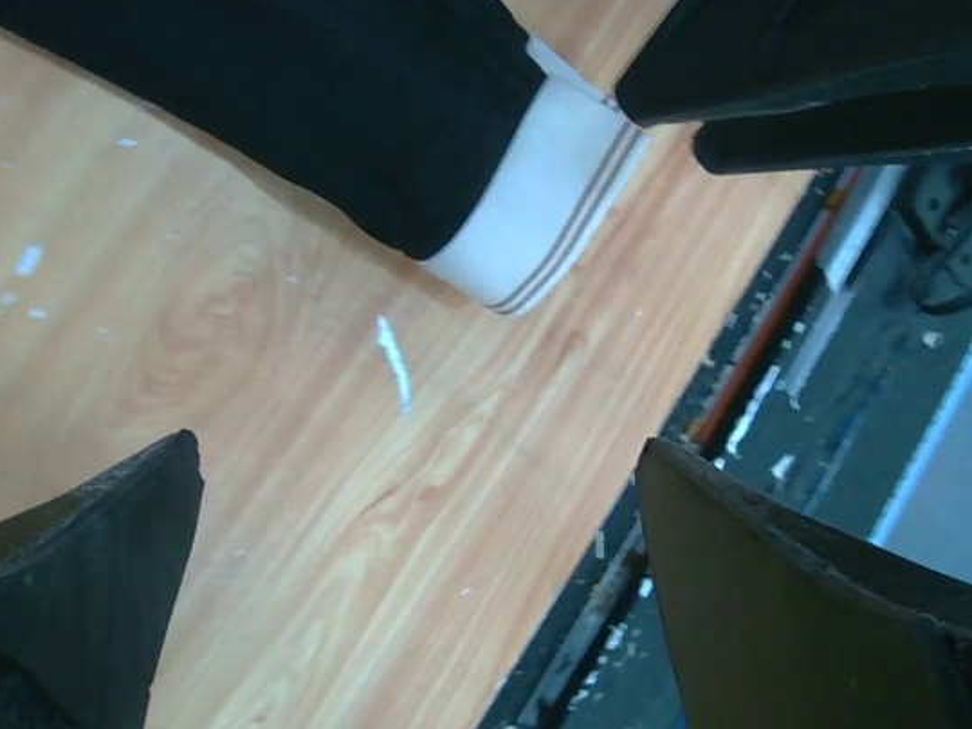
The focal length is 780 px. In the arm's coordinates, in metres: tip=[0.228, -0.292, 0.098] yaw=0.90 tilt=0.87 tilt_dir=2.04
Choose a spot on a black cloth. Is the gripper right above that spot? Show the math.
Black cloth: pixel (312, 35)
Going straight down, the gripper lands at: (284, 387)
Offset right in the image ≈ 0.000 m
Offset up in the image ≈ 0.093 m
Image right, in the arm's axes = (cos(yaw), sin(yaw)) = (cos(0.90), sin(0.90)) = (0.622, 0.783)
Image up, in the arm's axes = (-sin(yaw), cos(yaw)) = (-0.783, 0.622)
Move = offset right · image right + offset up · image up = 0.000 · (0.622, 0.783) + 0.093 · (-0.783, 0.622) = (-0.073, 0.058) m
Goal = tip + move = (0.228, -0.292) + (-0.073, 0.058) = (0.155, -0.234) m
Length of the move = √((-0.073)² + 0.058²) = 0.093 m
Lined up (within 0.02 m)? 0.093 ≥ 0.02, so no
